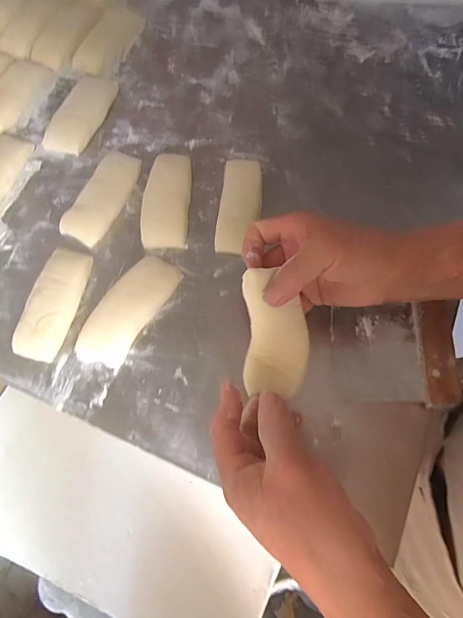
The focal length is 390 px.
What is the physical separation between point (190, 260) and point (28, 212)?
19.3cm

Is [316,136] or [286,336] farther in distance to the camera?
[316,136]

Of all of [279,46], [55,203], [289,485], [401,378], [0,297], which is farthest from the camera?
[279,46]

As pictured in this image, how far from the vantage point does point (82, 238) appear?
16.60 inches

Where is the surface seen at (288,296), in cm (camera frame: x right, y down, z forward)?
(4.4, -1.0, 30.2)

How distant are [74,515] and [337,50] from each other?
1036mm

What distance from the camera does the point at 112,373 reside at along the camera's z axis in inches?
14.76

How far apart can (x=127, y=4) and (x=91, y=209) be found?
0.352 meters

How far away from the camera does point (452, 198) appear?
44.7cm

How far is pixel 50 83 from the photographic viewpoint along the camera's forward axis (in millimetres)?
509

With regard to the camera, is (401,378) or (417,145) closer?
(401,378)

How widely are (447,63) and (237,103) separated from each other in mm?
288

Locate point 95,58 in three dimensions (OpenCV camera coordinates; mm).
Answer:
(-180, -333, 517)

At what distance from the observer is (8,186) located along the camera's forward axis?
1.468 feet

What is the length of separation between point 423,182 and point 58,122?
17.43 inches

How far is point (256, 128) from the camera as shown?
48.1cm

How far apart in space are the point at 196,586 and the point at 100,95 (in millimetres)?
945

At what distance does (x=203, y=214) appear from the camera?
1.436ft

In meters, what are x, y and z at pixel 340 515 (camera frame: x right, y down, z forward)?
(0.061, 0.116, 0.220)

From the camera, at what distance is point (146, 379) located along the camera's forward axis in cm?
37.2

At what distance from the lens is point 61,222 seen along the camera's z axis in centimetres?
42.4

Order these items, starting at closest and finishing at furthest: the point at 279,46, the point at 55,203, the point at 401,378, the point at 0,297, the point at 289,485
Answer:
the point at 289,485 → the point at 401,378 → the point at 0,297 → the point at 55,203 → the point at 279,46
